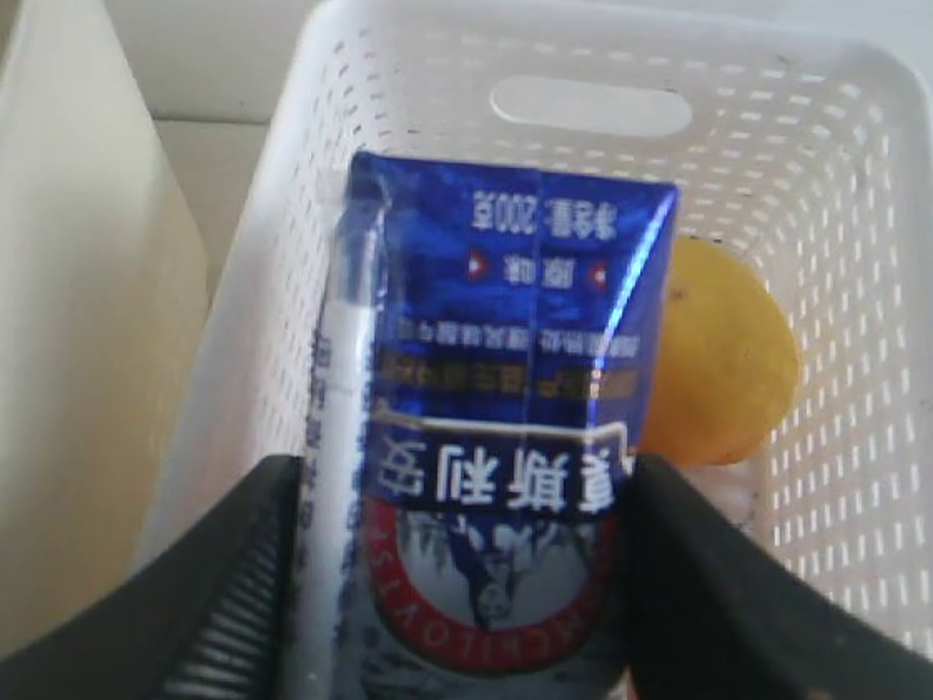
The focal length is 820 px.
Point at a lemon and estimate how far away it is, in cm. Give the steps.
Position in the image: (729, 359)
Edge pixels: (711, 462), (744, 265)
Size in the image = √((744 - 711)² + (462 - 265)²) = 200 px
Real size ≈ 5.1 cm
Distance = focal length · real size / size in the image = 820 · 5.1 / 200 = 20.9 cm
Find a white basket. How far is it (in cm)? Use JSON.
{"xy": [802, 162], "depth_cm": 21.9}
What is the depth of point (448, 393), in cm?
9.5
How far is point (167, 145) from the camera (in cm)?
28.6
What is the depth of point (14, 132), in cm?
12.1
